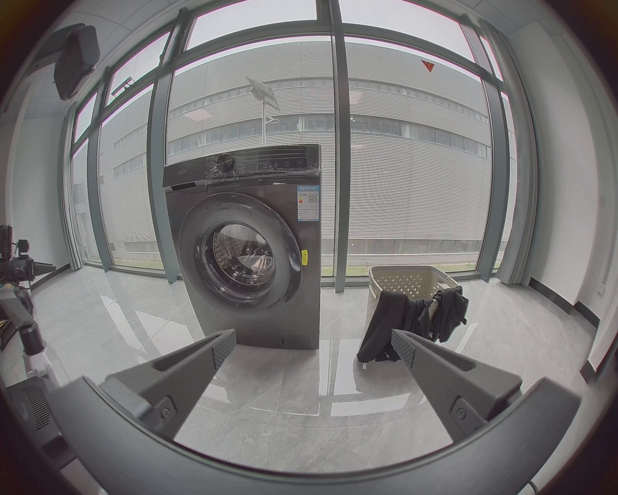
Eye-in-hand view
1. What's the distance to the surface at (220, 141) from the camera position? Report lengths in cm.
99.2 centimeters
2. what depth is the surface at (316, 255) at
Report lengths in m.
0.543 meters
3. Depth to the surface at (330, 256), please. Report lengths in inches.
48.3 inches
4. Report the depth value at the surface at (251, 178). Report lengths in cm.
46.3 centimeters
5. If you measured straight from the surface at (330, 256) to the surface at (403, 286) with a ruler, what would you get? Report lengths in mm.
571 millimeters
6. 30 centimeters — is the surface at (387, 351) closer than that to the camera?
no
